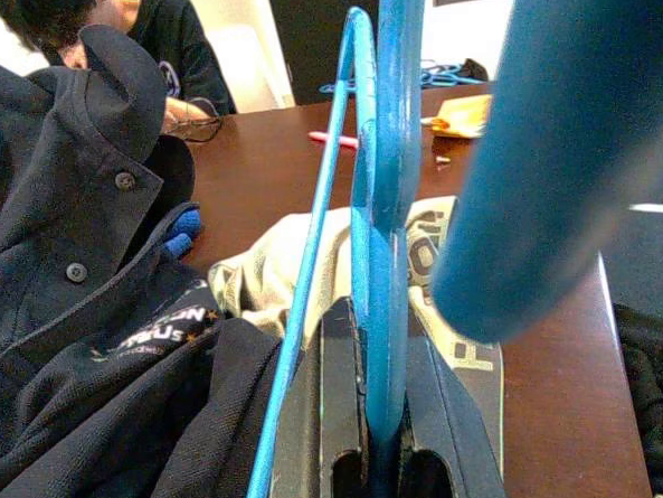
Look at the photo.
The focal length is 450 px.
Does the camera see the spot at pixel (569, 96) from a shorter distance than the spot at pixel (192, 257)? True or false?
True
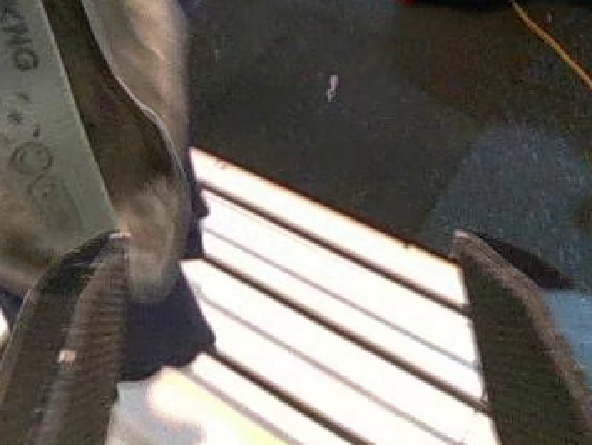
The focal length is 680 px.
Does the camera see the spot at pixel (502, 214) from a shorter distance than the spot at pixel (107, 258)? True or false?
False
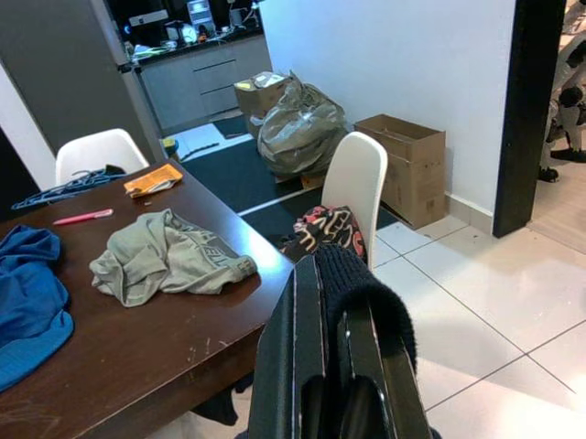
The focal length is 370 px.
Does the camera see the spot at pixel (402, 347) from a shorter distance than the spot at pixel (152, 297)? True or false?
True
